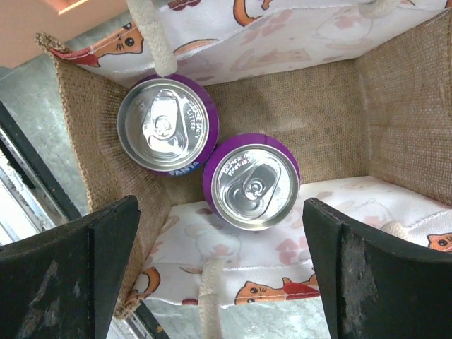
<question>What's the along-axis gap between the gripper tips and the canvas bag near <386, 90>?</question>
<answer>10.5 centimeters forward.</answer>
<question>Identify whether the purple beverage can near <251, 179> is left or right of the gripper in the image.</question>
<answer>Right.</answer>
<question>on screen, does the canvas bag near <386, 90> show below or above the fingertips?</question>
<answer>The canvas bag near <386, 90> appears above the fingertips in the image.</answer>
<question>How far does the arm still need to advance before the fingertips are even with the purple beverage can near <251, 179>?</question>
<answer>Estimated 1.9 centimeters.</answer>
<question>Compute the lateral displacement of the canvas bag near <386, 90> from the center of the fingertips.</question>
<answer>Roughly 12.6 centimeters right for the canvas bag near <386, 90>.</answer>
